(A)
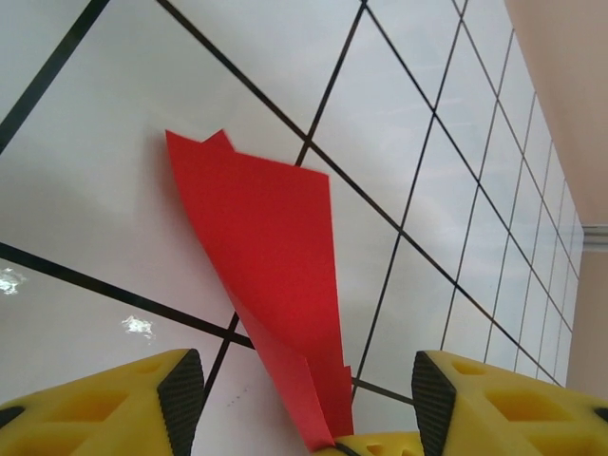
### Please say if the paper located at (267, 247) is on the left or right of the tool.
left

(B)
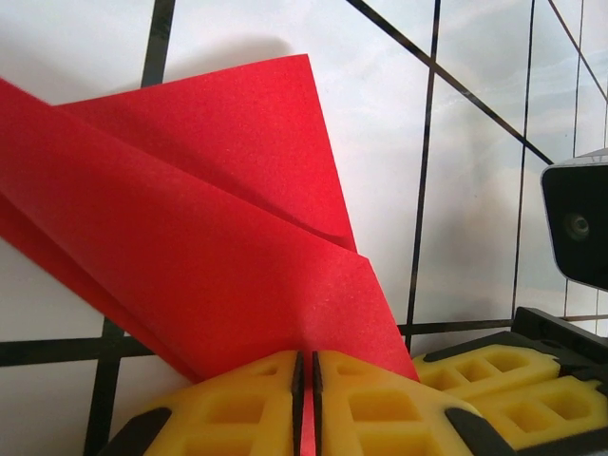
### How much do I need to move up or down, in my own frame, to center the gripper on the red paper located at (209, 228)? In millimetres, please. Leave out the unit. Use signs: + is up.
39

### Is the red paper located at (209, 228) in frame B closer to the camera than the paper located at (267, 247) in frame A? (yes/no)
Yes.

